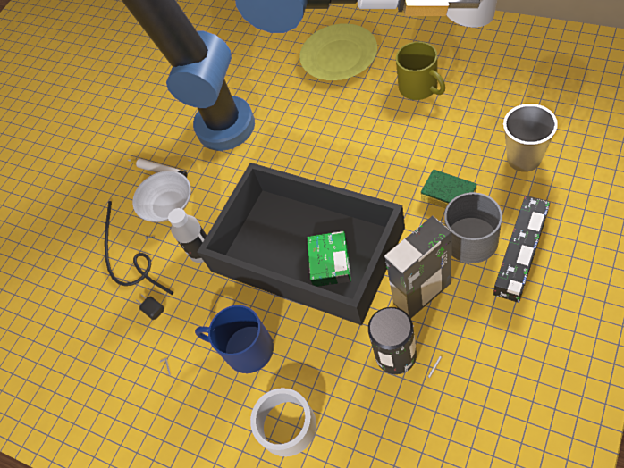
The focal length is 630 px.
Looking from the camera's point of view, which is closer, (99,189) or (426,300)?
(426,300)

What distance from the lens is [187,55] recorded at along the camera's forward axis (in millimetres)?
1111

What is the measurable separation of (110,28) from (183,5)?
0.617 ft

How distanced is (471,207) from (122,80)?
86.0 cm

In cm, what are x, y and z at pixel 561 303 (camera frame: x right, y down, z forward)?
(40.1, 11.1, 99.8)

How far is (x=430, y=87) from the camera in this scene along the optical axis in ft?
4.085

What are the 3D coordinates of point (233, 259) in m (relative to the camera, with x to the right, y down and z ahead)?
(-0.132, 0.043, 1.066)

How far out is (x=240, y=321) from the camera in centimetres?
105.5

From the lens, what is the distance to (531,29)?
1.305 m

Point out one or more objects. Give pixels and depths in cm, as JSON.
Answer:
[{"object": "bowl", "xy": [161, 196], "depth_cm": 125.6}, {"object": "charger", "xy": [151, 307], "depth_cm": 111.0}, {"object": "mug", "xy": [419, 79], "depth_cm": 121.7}]

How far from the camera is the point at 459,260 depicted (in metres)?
1.070

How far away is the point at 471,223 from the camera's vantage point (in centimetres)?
109.7

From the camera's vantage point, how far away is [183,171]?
1.264m

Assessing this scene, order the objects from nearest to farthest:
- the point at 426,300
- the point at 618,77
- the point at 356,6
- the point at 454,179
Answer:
the point at 426,300 → the point at 454,179 → the point at 618,77 → the point at 356,6

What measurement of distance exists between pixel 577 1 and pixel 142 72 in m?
0.946

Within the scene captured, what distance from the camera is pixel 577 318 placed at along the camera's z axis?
0.981 m

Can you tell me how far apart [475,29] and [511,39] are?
0.083 meters

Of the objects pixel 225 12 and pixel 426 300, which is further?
pixel 225 12
